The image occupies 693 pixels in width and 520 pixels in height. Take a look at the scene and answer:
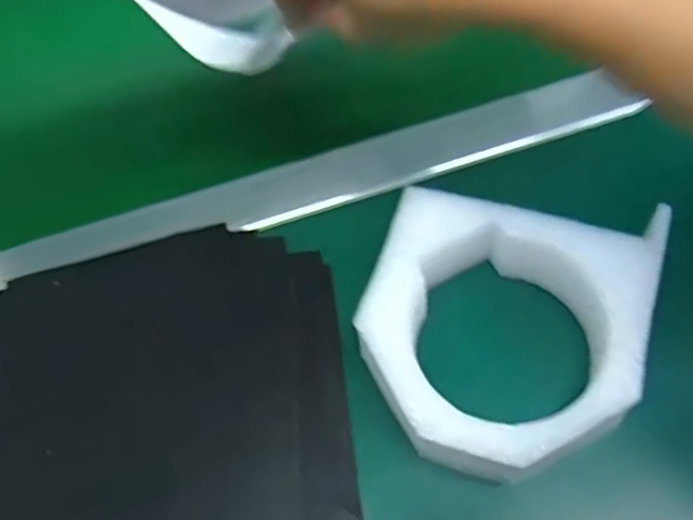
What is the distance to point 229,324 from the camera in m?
0.320

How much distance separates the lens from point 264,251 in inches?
13.43

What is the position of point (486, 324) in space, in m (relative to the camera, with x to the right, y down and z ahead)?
(0.069, 0.032, 0.305)

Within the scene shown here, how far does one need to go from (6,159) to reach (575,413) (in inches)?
38.26

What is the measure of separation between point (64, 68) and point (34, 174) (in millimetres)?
171

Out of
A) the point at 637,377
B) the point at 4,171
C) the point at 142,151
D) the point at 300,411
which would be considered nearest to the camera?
the point at 637,377

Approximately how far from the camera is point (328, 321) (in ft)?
1.021

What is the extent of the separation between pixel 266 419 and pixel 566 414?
0.132 m

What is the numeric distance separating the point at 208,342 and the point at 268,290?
0.131 feet

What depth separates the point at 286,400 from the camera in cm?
29.0

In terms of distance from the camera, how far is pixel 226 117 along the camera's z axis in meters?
1.121

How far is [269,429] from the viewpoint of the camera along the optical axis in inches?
11.14

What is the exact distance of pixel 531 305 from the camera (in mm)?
303

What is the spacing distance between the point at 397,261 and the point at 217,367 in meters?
0.103

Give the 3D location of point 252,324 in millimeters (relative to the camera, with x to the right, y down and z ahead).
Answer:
(-48, 33, 317)

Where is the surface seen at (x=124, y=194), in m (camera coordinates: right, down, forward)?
(-0.385, -0.113, 1.100)

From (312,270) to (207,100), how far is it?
851 millimetres

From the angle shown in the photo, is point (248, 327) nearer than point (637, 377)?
No

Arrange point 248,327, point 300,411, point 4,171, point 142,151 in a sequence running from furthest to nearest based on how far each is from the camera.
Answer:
point 142,151 > point 4,171 > point 248,327 > point 300,411

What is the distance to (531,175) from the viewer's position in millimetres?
340

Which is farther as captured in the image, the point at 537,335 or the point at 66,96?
the point at 66,96

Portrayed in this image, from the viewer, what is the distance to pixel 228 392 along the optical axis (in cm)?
29.9

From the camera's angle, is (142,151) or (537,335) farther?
(142,151)
